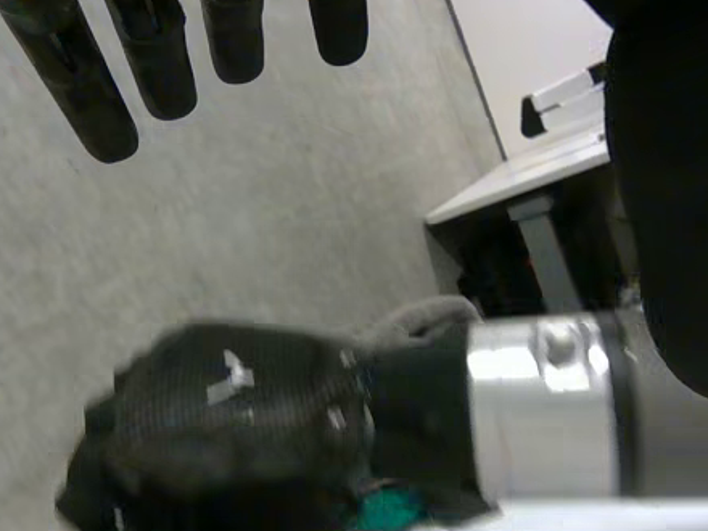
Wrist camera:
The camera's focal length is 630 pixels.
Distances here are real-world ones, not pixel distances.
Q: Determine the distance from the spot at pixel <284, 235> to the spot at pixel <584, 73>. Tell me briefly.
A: Roughly 1.16 meters.
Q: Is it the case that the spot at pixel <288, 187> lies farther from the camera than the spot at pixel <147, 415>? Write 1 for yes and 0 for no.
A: 1
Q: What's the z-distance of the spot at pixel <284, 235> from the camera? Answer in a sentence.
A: I'd estimate 1.19 meters.
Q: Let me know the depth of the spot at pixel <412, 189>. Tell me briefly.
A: Roughly 1.78 meters.
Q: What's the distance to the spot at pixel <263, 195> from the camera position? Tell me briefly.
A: 1.17 meters, roughly.
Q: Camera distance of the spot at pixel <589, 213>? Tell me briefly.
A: 1.96 meters, roughly.
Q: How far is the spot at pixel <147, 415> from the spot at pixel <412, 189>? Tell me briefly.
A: Approximately 1.62 meters.
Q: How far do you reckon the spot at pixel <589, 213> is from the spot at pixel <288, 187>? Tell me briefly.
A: Roughly 1.11 meters.
